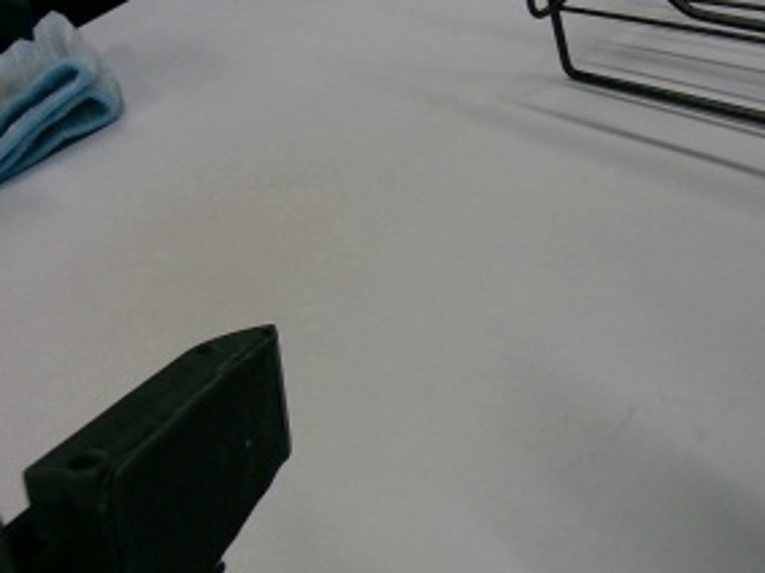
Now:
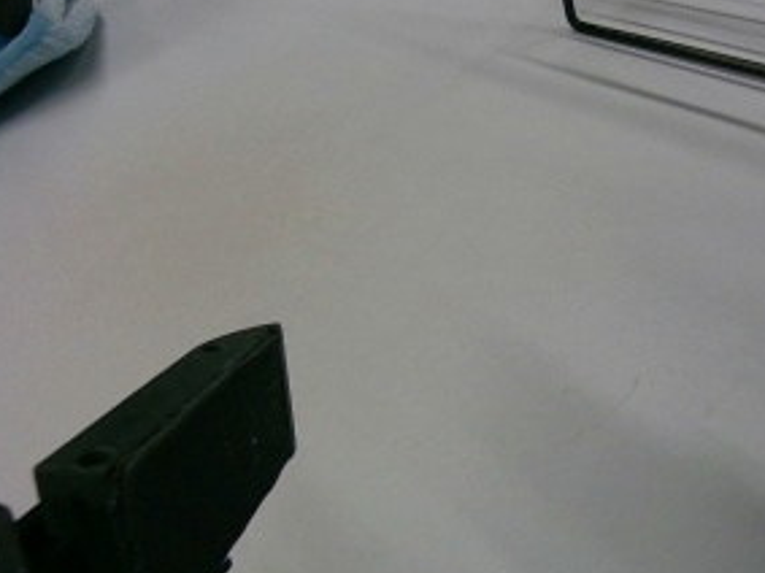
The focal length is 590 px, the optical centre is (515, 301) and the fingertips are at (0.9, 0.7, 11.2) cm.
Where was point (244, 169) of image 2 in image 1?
[258, 213]
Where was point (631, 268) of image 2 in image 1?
[627, 302]
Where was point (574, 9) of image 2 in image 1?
[569, 58]
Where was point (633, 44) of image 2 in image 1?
[625, 90]
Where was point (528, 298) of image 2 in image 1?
[529, 331]
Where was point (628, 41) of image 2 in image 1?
[619, 87]
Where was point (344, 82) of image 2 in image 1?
[353, 129]
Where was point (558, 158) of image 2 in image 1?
[557, 199]
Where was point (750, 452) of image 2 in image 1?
[741, 475]
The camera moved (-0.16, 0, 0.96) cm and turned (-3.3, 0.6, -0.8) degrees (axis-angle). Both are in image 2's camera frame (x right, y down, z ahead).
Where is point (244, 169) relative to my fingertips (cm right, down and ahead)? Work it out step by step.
Match in image 1: (258, 213)
Lens distortion: small
Corrected for the turn = (258, 213) rotated by (3.3, -0.6, 0.8) degrees = (249, 174)
Shift in x = 249 - 244 = 5 px, too small to triangulate
Estimated depth ≈ 24.4 cm
Right of the camera = (x - centre x) * depth / focal length = (244 - 515) * 24.4 / 590 = -11.2 cm
Down from the camera = (y - centre y) * depth / focal length = (169 - 301) * 24.4 / 590 = -5.5 cm
Offset = (right, down, depth) - fingertips = (-11.2, -5.5, 24.4) - (0.9, 0.7, 11.2) = (-12.1, -6.2, 13.2) cm
Would the fingertips close on that exact spot? no
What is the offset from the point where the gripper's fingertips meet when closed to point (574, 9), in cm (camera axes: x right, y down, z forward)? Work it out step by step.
Match in image 1: (569, 58)
Lens distortion: small, but the parallax is too slight for a reliable depth
Estimated depth ≈ 24.5 cm
Right of the camera ≈ 2.5 cm
Down from the camera ≈ -12.3 cm
Offset = (right, down, depth) - fingertips = (2.5, -12.3, 24.5) - (0.9, 0.7, 11.2) = (1.6, -13.0, 13.3) cm
Would the fingertips close on that exact spot? no
